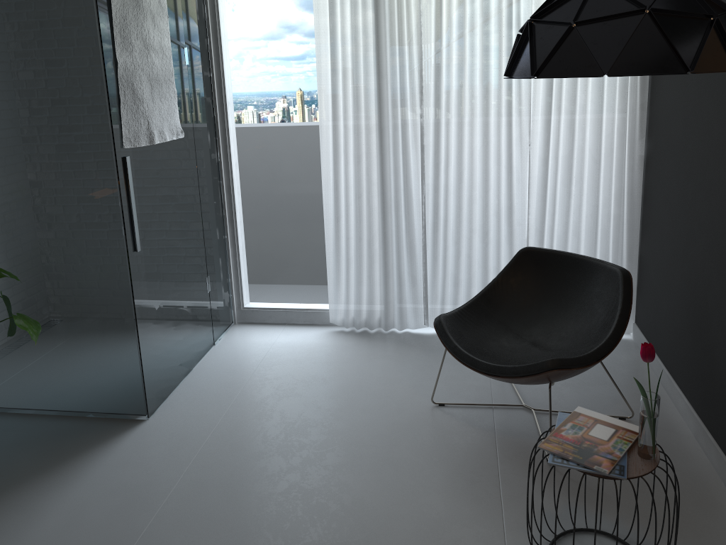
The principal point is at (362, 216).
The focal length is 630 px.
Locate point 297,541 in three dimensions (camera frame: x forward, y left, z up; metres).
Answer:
(2.21, 0.23, -1.14)

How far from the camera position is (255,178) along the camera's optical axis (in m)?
4.00

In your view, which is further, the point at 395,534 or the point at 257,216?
the point at 257,216

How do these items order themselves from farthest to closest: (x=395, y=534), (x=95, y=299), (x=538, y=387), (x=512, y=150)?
(x=512, y=150)
(x=538, y=387)
(x=95, y=299)
(x=395, y=534)

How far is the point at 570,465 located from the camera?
1853 mm

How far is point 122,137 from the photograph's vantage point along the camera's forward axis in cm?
280

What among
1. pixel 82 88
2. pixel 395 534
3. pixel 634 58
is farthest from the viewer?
pixel 82 88

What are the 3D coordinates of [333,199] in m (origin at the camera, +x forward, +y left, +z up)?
(3.84, 0.18, 0.11)

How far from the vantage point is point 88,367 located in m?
3.02

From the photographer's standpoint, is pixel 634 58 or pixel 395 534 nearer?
pixel 634 58

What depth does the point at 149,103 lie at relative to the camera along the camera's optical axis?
119 inches

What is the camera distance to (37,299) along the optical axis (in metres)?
2.98

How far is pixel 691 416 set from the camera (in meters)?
2.76

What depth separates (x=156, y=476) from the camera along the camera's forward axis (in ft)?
8.52

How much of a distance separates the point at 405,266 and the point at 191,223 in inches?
51.3

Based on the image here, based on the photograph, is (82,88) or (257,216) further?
(257,216)

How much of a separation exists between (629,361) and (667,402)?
439mm

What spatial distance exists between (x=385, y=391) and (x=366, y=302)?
83 centimetres

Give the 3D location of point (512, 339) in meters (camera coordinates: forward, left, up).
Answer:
(3.05, -0.73, -0.60)

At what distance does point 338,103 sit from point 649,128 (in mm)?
1736

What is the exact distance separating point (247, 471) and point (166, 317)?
0.98m

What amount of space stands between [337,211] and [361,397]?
1.15 m

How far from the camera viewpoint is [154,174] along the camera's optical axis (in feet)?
10.2
